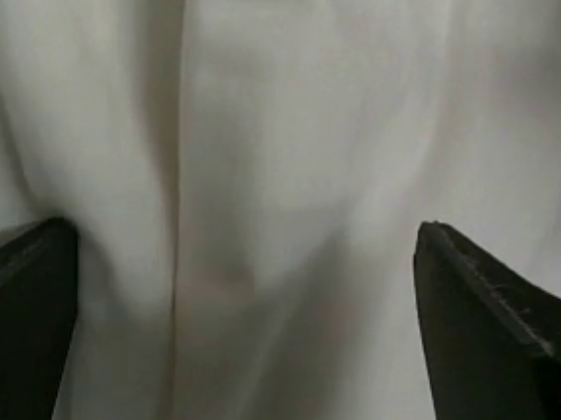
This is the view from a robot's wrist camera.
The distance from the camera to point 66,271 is 0.143 metres.
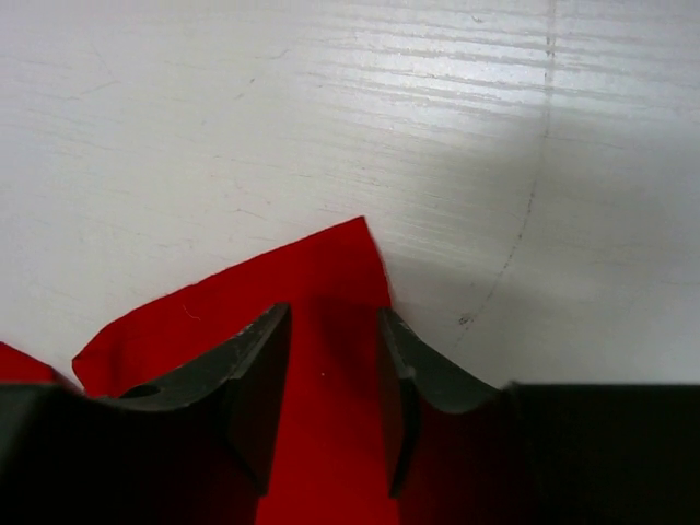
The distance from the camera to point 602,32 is 0.112 metres.
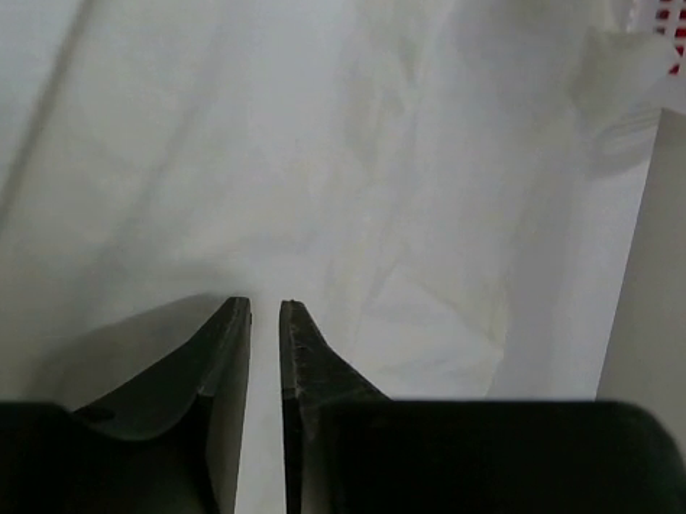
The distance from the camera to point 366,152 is 0.195 metres.
